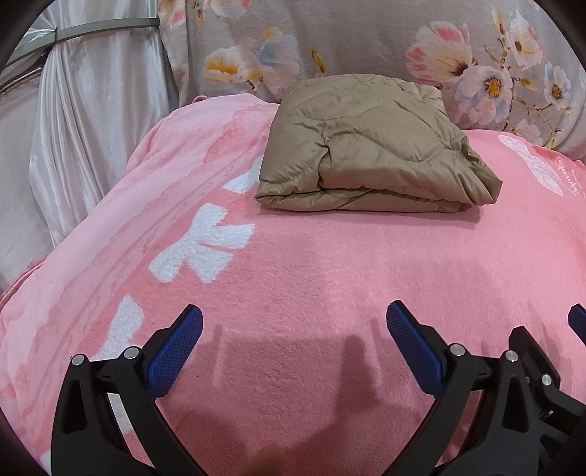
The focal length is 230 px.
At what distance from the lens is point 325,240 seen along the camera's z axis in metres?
0.201

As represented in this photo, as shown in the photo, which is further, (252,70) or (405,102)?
(252,70)

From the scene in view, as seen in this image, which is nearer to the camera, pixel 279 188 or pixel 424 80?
pixel 279 188

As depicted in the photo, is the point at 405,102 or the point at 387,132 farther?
the point at 405,102

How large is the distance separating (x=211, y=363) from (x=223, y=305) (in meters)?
0.047

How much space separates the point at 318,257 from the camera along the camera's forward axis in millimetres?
187

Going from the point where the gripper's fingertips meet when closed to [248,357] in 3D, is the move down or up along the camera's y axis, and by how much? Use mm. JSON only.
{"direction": "down", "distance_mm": 42}

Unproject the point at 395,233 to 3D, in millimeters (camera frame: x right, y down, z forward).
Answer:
(95, -4, 195)

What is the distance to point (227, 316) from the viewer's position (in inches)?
5.98

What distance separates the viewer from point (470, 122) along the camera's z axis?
0.421 meters

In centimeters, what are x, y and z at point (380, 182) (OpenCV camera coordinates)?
(7.8, -4.9, 18.6)

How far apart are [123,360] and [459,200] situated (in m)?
0.271

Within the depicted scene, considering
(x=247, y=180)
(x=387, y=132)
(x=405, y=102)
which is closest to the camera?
(x=387, y=132)

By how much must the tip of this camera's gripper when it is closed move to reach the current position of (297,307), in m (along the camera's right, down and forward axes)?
(0.004, 0.014, 0.022)

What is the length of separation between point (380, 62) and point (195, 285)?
22.65 inches

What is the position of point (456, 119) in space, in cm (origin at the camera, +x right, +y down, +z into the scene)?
(44.8, -32.3, 43.1)

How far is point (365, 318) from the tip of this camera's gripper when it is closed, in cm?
5.3

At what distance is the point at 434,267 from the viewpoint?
16.0 cm

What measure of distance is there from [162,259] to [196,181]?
182 millimetres

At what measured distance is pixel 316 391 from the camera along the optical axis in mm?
107

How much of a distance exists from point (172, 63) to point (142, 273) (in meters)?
0.574

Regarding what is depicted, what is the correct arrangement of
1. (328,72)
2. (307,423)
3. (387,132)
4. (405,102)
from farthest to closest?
(328,72) > (405,102) > (387,132) > (307,423)

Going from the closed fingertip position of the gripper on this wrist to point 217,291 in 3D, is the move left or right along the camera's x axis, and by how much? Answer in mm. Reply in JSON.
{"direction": "left", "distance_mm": 60}

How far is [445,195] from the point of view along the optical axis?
0.176 meters

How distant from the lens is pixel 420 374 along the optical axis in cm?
6.6

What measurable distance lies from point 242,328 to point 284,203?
130 mm

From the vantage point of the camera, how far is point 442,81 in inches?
13.87
